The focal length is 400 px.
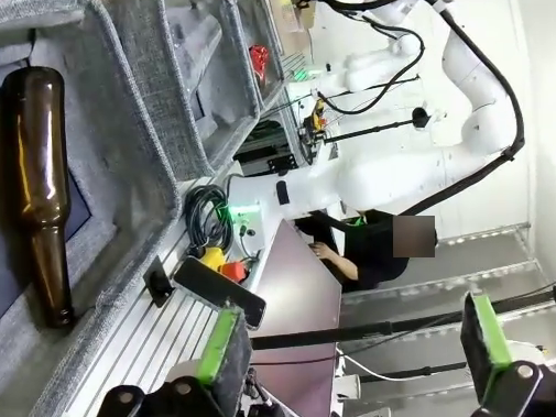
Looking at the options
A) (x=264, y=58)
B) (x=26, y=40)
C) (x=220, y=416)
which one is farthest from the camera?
(x=264, y=58)

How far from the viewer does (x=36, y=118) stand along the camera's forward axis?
0.815 ft

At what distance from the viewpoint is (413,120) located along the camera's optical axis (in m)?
2.137

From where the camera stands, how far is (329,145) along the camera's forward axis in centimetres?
246.0

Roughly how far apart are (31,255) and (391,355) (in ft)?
10.054

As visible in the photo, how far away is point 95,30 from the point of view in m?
0.298

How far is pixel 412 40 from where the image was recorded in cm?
169.7

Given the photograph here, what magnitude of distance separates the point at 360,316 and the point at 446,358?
0.896m

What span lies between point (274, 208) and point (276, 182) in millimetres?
63

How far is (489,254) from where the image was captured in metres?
3.337

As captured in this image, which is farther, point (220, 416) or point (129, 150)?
point (129, 150)

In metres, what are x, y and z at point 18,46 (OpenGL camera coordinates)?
(-0.221, 0.136, -0.268)

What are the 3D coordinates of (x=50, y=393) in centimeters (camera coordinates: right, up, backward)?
(-13.6, -10.9, -19.2)

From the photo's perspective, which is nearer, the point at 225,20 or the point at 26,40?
the point at 26,40

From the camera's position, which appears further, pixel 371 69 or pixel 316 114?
pixel 316 114

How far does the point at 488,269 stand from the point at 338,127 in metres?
1.896

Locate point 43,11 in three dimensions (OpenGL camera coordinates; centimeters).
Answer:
(-17.3, 14.3, -23.1)

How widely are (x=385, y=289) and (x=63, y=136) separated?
350.1 cm

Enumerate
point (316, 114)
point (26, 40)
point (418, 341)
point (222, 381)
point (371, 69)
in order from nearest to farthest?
point (222, 381), point (26, 40), point (371, 69), point (316, 114), point (418, 341)

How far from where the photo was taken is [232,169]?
3.447 ft

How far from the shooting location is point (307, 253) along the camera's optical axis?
4.158ft

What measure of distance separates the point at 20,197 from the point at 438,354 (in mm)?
3071

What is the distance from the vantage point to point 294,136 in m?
1.957
